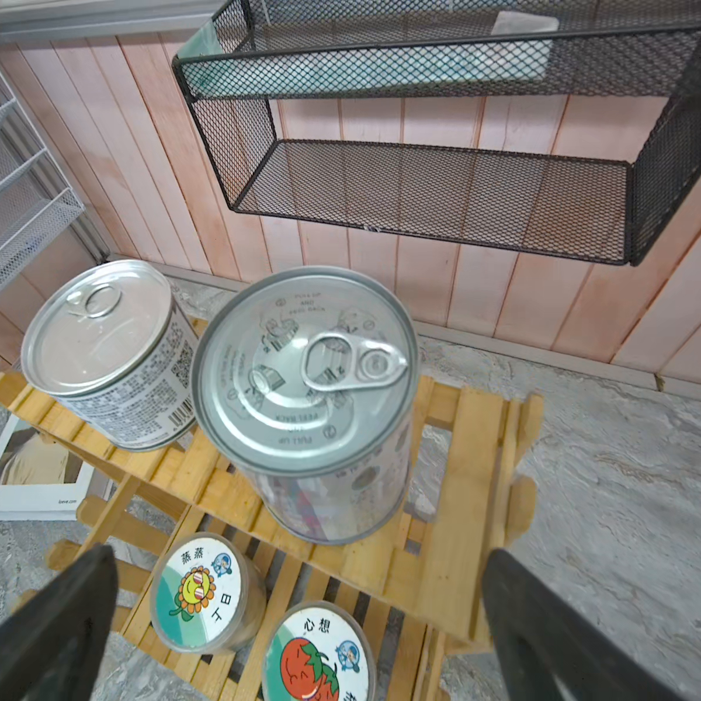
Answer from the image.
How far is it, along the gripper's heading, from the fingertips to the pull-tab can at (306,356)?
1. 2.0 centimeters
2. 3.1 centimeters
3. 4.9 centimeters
3.
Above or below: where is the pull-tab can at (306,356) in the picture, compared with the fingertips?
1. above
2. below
1.
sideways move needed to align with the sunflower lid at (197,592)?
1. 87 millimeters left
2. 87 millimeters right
1.
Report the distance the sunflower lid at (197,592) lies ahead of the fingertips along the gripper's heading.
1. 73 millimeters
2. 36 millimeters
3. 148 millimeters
3.
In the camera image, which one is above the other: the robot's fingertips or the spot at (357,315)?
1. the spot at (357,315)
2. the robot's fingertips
1.
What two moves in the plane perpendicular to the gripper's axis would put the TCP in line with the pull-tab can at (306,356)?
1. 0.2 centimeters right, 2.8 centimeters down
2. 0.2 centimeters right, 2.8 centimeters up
2.
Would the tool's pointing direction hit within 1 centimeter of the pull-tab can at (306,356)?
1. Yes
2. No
2.
